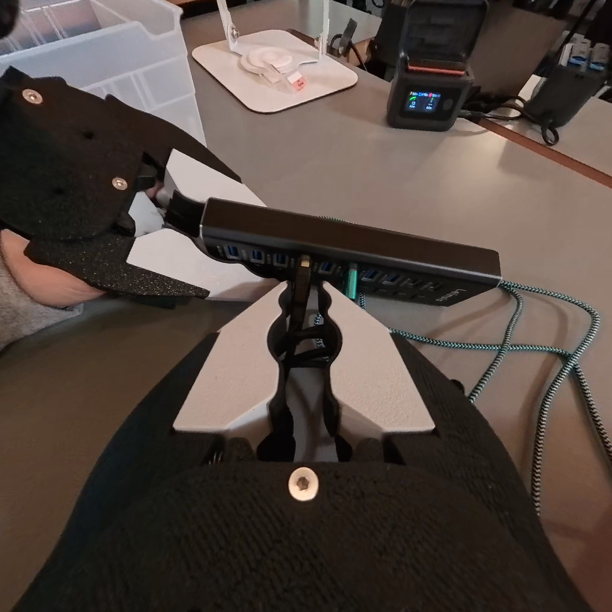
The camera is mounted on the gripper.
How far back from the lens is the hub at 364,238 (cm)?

around 14 cm

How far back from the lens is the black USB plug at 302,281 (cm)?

around 14 cm

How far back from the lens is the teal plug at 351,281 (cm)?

around 14 cm

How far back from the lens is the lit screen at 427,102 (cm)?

around 27 cm

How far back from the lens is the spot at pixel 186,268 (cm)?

around 13 cm

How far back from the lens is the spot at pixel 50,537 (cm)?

around 13 cm

